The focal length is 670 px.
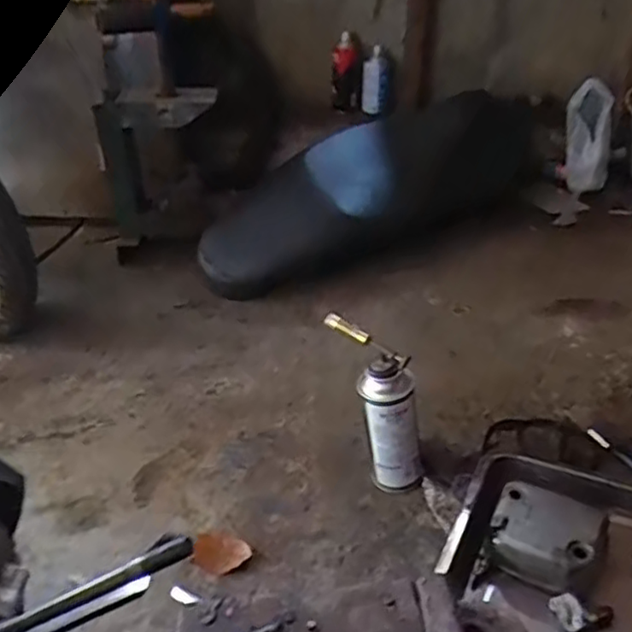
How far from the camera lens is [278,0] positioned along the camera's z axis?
1599mm

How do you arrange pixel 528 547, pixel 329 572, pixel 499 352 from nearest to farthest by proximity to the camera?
1. pixel 528 547
2. pixel 329 572
3. pixel 499 352

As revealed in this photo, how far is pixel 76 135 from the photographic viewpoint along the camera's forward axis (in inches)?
59.01

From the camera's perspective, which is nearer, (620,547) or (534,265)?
(620,547)

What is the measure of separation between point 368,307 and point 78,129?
2.546 ft

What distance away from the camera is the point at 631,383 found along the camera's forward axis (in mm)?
960

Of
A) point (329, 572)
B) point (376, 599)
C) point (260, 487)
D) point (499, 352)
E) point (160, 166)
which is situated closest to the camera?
point (376, 599)

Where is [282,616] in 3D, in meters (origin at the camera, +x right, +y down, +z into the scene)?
(-0.021, 0.190, 0.422)

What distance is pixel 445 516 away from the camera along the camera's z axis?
2.693ft

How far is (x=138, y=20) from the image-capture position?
124.1 cm

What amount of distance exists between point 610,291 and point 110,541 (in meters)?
1.093

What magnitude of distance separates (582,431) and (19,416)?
84.5 cm

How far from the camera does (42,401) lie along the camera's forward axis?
1.088 meters

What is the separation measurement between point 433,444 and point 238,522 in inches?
10.88

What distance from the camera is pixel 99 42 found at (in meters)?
1.351

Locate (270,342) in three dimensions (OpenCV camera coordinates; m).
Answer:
(-0.082, 0.047, 1.201)

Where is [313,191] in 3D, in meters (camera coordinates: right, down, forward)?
(-0.004, -0.253, 1.358)

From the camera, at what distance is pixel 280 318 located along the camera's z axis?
128.9cm

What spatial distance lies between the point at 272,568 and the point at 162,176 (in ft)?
2.898

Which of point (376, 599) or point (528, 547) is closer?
point (376, 599)

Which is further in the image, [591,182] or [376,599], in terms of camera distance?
[591,182]

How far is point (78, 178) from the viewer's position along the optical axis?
5.103 ft

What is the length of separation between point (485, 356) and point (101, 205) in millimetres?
997
